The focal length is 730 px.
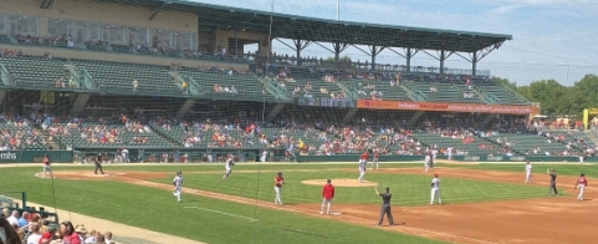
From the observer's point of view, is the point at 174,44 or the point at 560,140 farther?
the point at 560,140

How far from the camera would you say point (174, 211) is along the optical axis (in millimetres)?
25012

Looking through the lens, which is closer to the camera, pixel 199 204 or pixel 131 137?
pixel 199 204

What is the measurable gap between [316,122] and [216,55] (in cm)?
984

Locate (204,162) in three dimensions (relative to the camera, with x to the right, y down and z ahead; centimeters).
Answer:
(-651, 279, 5075)

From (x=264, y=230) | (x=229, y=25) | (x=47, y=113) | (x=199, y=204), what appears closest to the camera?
(x=264, y=230)

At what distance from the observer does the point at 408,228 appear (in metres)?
22.9

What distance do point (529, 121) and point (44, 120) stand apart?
159 ft

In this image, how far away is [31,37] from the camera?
169ft

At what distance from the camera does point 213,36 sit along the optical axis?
6160 centimetres

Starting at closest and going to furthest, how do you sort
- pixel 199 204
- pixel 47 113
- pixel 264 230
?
1. pixel 264 230
2. pixel 199 204
3. pixel 47 113

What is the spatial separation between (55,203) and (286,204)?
8.43 metres

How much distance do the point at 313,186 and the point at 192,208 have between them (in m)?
11.3

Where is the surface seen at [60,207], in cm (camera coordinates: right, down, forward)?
(-800, 286, 2490)

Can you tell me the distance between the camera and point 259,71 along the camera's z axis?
61021mm

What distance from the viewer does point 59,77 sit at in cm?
4898

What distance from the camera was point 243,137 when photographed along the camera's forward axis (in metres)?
54.7

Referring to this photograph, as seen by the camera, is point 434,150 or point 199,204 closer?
point 199,204

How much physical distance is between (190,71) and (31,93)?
12341 millimetres

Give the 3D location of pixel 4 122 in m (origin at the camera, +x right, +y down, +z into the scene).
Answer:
(-18.05, 0.05, 45.81)

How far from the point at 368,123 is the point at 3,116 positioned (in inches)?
1194

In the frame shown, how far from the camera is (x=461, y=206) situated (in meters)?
29.3

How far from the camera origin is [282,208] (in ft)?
88.5
